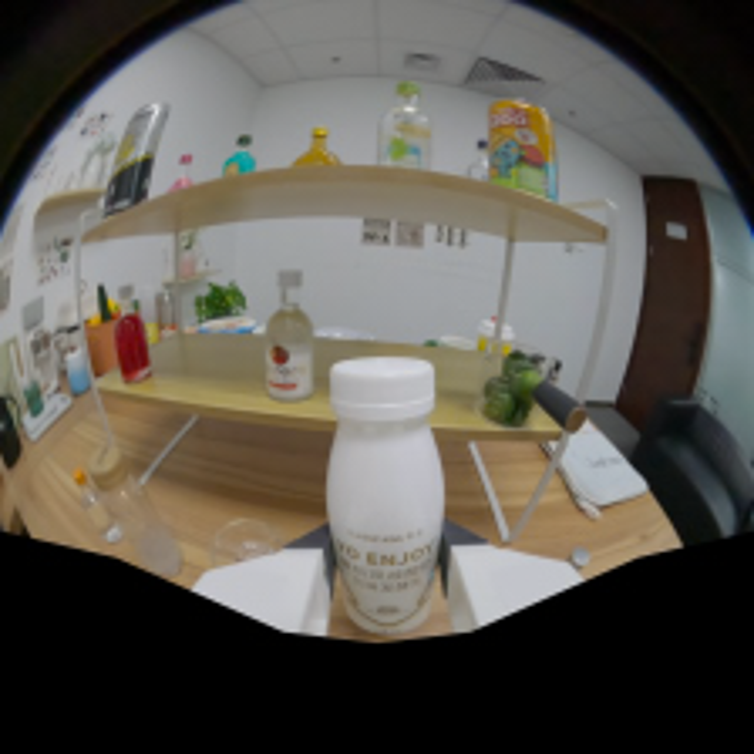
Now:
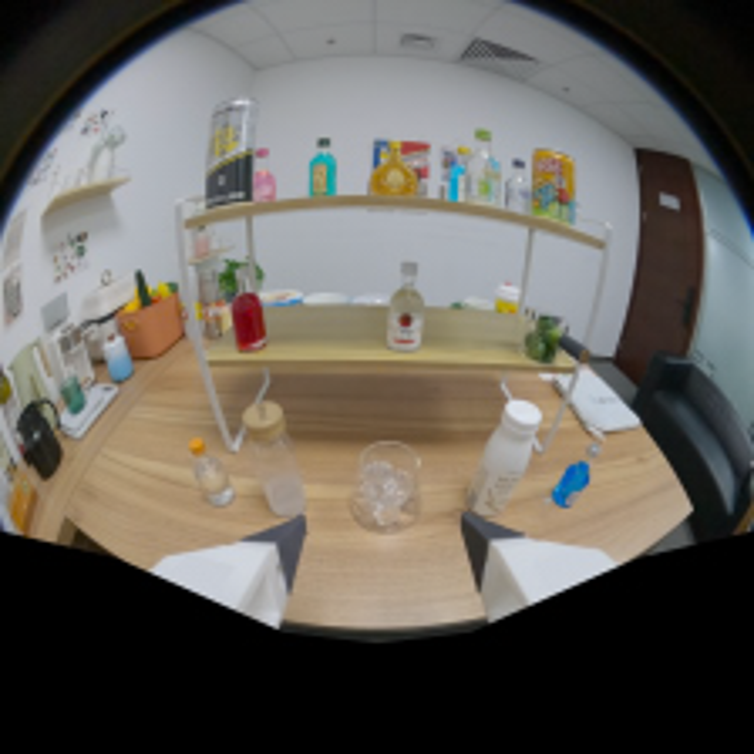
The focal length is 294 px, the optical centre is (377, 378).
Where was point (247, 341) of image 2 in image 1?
[129, 371]
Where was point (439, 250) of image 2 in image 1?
[434, 288]
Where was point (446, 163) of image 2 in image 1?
hidden
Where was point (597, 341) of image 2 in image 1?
[598, 386]
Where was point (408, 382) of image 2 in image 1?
hidden
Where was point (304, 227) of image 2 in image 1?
[297, 257]
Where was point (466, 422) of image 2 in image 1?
hidden
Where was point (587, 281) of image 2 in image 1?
[590, 322]
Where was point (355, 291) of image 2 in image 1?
[344, 327]
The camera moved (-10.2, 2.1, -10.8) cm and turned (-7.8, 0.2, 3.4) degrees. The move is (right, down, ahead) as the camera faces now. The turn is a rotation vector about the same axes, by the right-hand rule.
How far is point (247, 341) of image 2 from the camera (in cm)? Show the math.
Same point in image 1: (129, 371)
Lens distortion: too large to triangulate
Depth by eye ≈ 31.9 cm
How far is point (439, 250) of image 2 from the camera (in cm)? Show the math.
Same point in image 1: (434, 288)
Lens distortion: too large to triangulate
Depth by eye ≈ 194.3 cm
